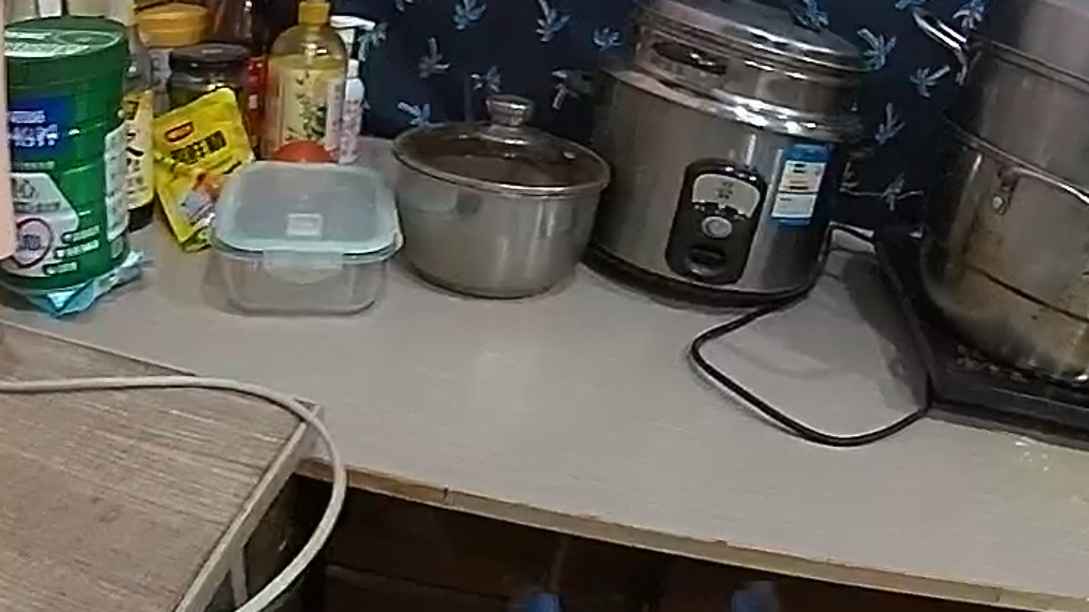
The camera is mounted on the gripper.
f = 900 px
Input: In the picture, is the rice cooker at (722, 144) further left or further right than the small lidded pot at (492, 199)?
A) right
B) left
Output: A
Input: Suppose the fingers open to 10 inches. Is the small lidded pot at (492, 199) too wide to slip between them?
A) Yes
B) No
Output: B
